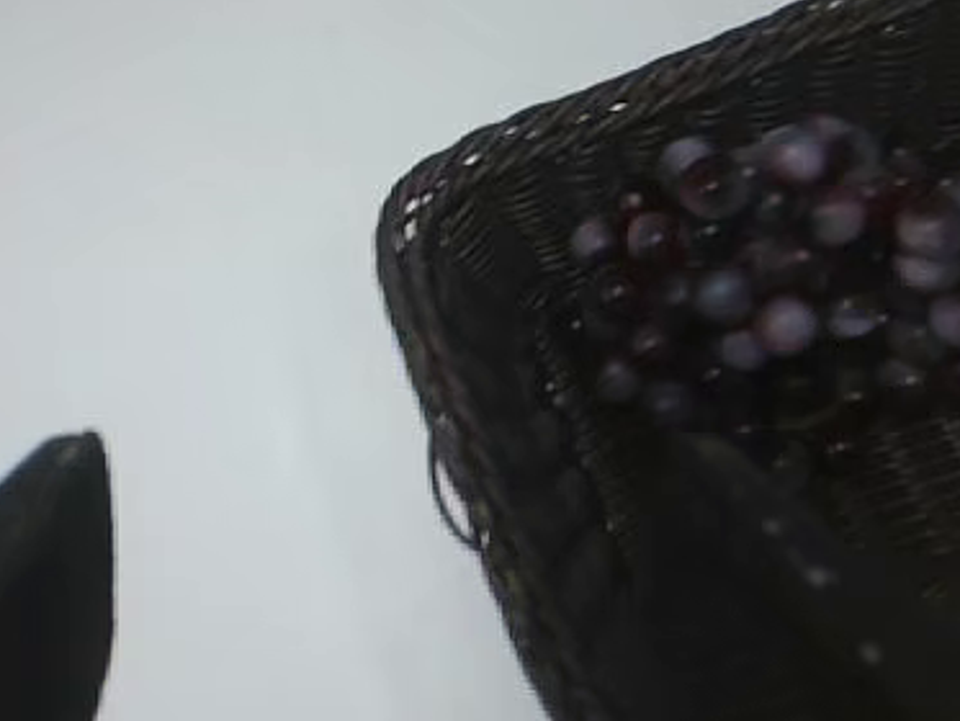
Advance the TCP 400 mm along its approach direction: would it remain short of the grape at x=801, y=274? No.
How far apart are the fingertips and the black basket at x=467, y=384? Around 232 mm.
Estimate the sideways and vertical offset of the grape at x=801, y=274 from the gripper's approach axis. Right by 132 mm, then down by 88 mm.
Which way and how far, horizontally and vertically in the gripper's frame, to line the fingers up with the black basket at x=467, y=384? Right by 28 mm, then down by 101 mm.
